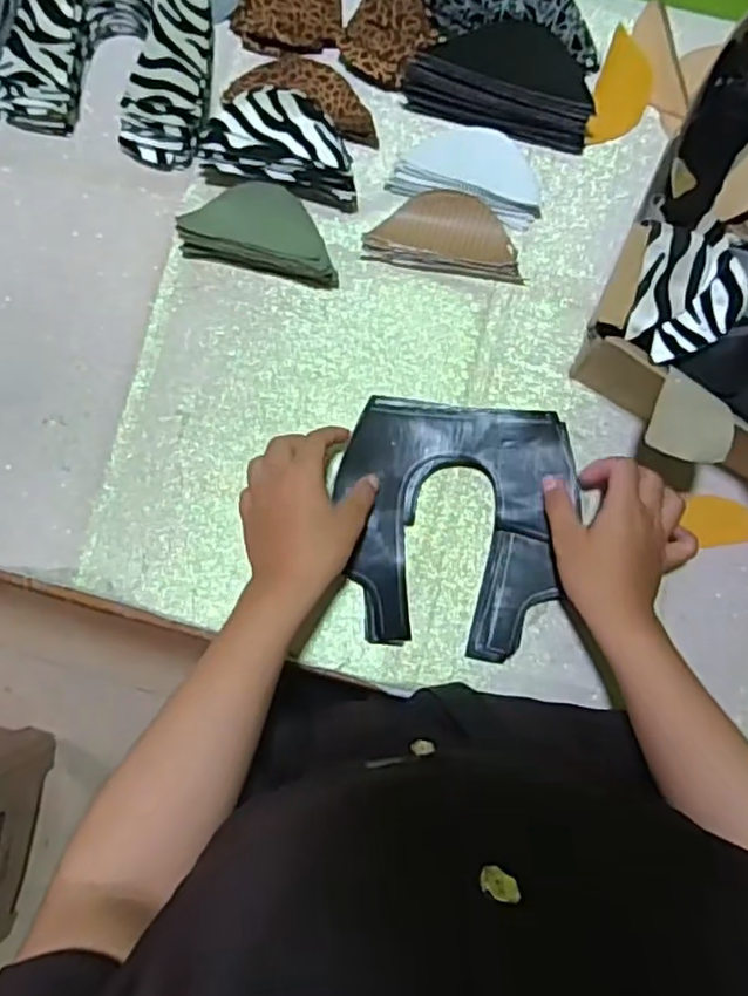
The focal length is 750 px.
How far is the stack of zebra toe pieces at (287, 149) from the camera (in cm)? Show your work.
Endpoints: (199, 145), (356, 190)
Physical size ≈ 12.7 cm
Size in the image = √((356 - 199)² + (190 - 145)²) = 163 px
Depth = focal length · physical size / size in the image = 750 · 12.7 / 163 = 58.4 cm
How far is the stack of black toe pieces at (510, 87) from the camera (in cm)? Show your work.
Endpoints: (409, 63), (592, 112)
Physical size ≈ 15.1 cm
Size in the image = √((592 - 409)² + (112 - 63)²) = 189 px
Depth = focal length · physical size / size in the image = 750 · 15.1 / 189 = 59.9 cm
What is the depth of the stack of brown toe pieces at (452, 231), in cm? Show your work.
Endpoints: (362, 239), (517, 262)
Physical size ≈ 12.5 cm
Size in the image = √((517 - 362)² + (262 - 239)²) = 157 px
Depth = focal length · physical size / size in the image = 750 · 12.5 / 157 = 59.7 cm
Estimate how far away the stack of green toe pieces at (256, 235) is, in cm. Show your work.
Endpoints: (176, 220), (330, 257)
Physical size ≈ 12.2 cm
Size in the image = √((330 - 176)² + (257 - 220)²) = 158 px
Depth = focal length · physical size / size in the image = 750 · 12.2 / 158 = 57.9 cm
